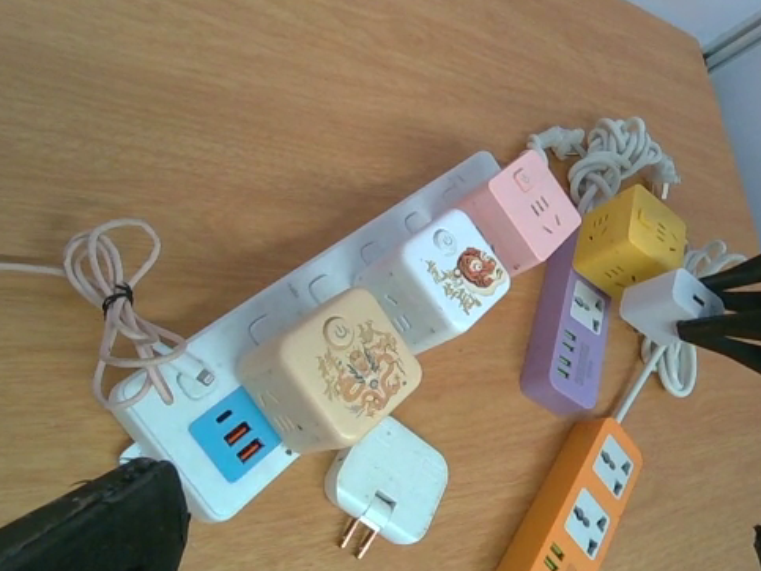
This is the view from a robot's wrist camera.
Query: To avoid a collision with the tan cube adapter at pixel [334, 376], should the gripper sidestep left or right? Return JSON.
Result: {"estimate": "right"}
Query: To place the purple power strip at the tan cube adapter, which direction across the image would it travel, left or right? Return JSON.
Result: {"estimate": "left"}
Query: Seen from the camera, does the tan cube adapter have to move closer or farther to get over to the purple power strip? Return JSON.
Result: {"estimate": "farther"}
